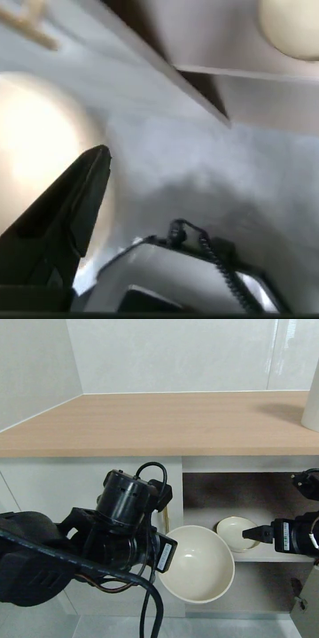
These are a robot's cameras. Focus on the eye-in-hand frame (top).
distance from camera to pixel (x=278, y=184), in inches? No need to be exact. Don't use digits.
Twenty-nine inches.
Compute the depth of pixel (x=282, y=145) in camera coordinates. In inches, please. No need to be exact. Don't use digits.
Twenty-eight inches.
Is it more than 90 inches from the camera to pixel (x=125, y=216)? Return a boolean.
False
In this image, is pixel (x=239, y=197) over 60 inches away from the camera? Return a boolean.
False
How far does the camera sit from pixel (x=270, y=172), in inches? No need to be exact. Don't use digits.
Twenty-nine inches.
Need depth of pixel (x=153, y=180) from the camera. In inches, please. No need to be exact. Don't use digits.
Thirty-six inches.
